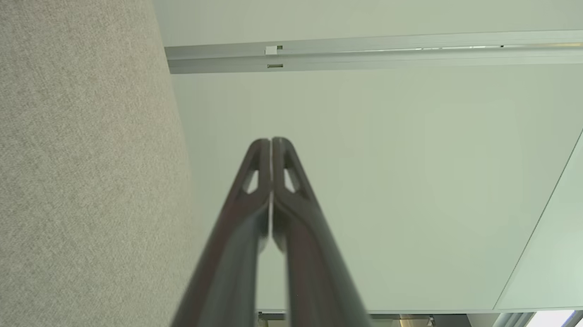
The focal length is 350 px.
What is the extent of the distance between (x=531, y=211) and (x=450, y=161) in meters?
0.300

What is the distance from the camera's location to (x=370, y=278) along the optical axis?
113.7cm

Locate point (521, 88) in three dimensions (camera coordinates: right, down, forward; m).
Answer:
(0.478, -0.158, 0.743)

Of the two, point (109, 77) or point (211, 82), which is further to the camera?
point (211, 82)

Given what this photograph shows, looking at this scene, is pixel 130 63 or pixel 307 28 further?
pixel 307 28

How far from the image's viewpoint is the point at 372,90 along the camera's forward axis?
2.470 ft

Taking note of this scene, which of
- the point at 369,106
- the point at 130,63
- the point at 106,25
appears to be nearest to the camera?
the point at 106,25

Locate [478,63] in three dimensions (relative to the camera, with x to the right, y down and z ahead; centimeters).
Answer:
(37.3, -20.2, 70.2)

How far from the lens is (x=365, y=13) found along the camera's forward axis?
0.645m

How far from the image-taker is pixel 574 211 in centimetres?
96.3

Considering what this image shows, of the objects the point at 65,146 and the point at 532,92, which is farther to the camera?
the point at 532,92

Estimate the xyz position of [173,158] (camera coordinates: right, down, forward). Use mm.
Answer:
(-137, -5, 392)

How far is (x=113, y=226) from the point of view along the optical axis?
0.849 ft

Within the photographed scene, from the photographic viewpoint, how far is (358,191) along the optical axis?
937 mm

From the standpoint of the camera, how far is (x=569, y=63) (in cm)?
70.2

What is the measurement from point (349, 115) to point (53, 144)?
0.668 meters

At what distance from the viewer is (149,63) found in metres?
0.321

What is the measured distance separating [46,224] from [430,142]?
79.7 cm

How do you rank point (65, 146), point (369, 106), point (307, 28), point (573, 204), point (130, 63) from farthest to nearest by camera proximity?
point (573, 204) > point (369, 106) > point (307, 28) > point (130, 63) > point (65, 146)

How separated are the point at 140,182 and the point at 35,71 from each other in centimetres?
14.7

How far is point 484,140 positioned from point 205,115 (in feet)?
2.134

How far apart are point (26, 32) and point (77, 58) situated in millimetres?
43

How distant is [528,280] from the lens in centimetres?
112.7
